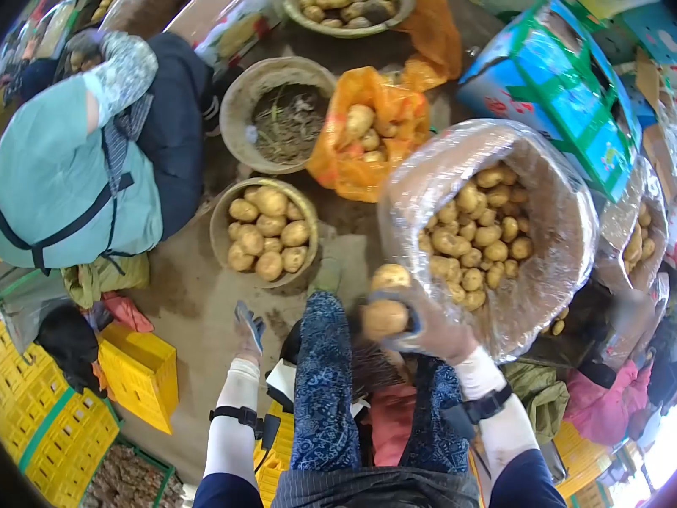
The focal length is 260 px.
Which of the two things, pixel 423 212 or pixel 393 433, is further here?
pixel 393 433

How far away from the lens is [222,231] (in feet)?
1.954

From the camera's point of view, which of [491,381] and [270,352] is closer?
[491,381]

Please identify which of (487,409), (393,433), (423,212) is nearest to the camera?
(487,409)

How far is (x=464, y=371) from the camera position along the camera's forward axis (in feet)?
0.999

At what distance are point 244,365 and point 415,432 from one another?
0.428 meters

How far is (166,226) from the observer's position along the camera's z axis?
0.466 m

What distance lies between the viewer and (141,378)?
0.720m

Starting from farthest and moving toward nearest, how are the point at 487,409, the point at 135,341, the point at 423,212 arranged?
the point at 135,341, the point at 423,212, the point at 487,409

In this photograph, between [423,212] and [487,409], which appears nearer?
[487,409]

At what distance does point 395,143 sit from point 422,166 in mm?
171

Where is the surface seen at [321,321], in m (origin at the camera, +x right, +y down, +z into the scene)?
(-0.051, 0.196, 0.745)

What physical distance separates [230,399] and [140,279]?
717 millimetres

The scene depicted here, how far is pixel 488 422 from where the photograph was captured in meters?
0.264

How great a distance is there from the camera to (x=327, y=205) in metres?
0.779

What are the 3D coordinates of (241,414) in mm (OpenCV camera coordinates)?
(-158, 262, 344)

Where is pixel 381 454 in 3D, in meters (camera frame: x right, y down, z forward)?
(0.144, 0.709, 0.708)

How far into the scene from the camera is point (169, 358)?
0.948 metres

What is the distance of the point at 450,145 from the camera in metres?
0.420

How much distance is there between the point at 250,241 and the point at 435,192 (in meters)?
0.386

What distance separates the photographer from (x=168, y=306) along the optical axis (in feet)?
3.086

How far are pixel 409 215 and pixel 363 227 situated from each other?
1.221 ft

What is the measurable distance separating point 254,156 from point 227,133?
0.096 metres
